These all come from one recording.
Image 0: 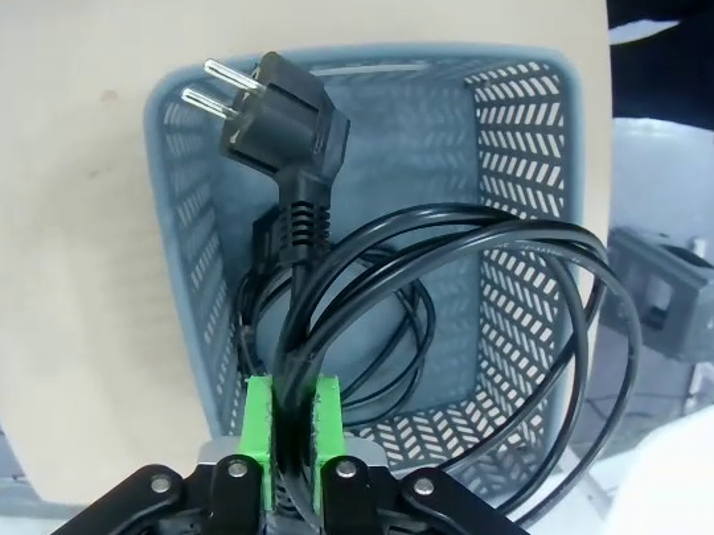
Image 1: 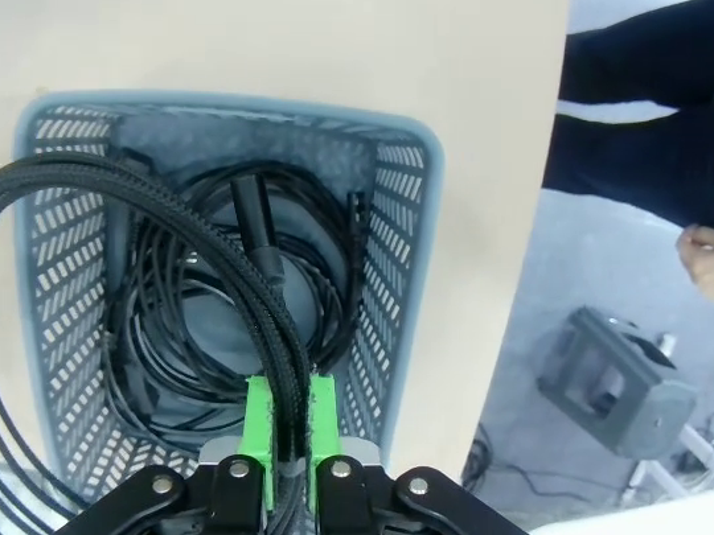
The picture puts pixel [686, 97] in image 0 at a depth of 574mm.
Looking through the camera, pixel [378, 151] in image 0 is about 344mm away.
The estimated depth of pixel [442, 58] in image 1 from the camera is 335mm.
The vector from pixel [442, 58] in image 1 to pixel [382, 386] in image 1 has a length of 239mm.
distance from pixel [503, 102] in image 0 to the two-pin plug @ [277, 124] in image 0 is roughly 223mm
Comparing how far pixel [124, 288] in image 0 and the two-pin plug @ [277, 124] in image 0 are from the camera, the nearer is the two-pin plug @ [277, 124] in image 0.
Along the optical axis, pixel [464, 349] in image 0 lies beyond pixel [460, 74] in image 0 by 112mm.
